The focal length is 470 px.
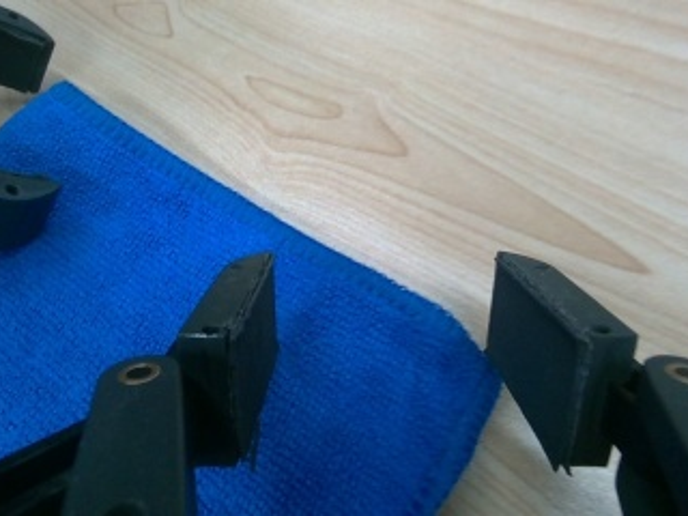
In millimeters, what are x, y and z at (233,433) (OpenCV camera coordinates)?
(-17, 27, 71)

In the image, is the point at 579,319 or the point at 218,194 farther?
the point at 218,194

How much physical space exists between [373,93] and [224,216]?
67 millimetres

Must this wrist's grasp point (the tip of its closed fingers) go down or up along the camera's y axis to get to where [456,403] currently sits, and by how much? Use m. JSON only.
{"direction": "down", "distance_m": 0.020}

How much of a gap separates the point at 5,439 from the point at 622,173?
16.5 cm

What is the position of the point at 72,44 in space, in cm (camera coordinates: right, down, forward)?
(-10.1, -7.9, 17.2)

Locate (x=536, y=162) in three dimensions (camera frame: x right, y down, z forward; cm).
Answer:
(5.6, -2.8, 13.6)

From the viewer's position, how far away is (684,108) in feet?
0.455

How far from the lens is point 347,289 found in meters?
0.103

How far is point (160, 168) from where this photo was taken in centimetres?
12.7

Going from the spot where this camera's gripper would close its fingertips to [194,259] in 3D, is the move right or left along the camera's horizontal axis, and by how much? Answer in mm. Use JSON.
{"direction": "left", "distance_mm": 45}

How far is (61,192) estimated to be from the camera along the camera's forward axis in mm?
122

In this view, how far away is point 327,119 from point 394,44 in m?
0.038

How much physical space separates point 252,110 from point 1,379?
10.1cm

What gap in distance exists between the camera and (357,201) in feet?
0.444

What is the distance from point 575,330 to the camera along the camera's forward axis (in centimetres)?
6.8

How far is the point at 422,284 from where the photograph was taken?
4.87 inches

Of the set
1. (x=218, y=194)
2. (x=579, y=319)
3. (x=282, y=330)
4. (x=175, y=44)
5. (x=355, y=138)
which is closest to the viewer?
(x=579, y=319)

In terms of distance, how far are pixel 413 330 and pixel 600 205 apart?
71mm

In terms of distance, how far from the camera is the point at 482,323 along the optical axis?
11.8cm

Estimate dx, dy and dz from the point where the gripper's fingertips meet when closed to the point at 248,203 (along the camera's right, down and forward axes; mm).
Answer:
(-34, -23, 8)

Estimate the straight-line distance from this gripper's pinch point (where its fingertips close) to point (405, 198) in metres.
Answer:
0.035

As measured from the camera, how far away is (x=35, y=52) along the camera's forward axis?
14.8cm

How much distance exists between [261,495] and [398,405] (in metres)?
0.031

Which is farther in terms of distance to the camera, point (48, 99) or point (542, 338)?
point (48, 99)

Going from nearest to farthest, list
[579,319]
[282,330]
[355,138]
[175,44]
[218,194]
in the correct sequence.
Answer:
[579,319] < [282,330] < [218,194] < [355,138] < [175,44]

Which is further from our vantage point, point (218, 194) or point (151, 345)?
point (218, 194)
